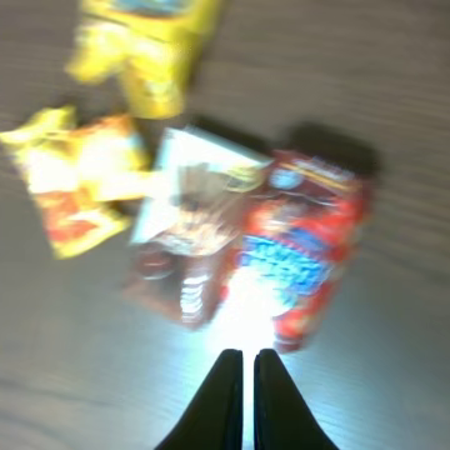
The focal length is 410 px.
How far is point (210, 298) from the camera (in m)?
0.325
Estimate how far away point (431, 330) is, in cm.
31.5
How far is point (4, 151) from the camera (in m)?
0.387
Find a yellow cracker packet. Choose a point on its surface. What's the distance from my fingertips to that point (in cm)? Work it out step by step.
Where the fingertips would meet: at (241, 369), depth ≈ 9.5 cm
Yellow cracker packet: at (80, 223), depth ≈ 35.0 cm
Forward = object depth − fingertip depth = 35.0 − 9.5 = 25.5 cm
Right of the fingertips ≈ -14.1 cm
Down from the fingertips ≈ -3.6 cm
Straight-line distance = √(forward² + right² + down²) = √(25.5² + (-14.1)² + (-3.6)²) = 29.4 cm
